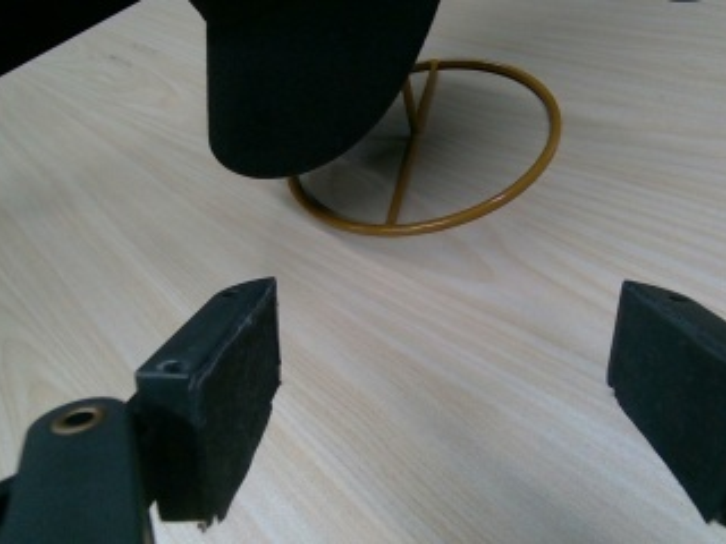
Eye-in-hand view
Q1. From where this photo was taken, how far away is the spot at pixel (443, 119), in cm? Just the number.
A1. 29.0

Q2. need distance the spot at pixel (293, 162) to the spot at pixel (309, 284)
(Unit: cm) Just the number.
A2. 6.4

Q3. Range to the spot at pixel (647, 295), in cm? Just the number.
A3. 8.5

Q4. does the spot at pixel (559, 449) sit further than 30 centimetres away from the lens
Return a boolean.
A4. false

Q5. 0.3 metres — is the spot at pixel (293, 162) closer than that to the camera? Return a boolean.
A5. true

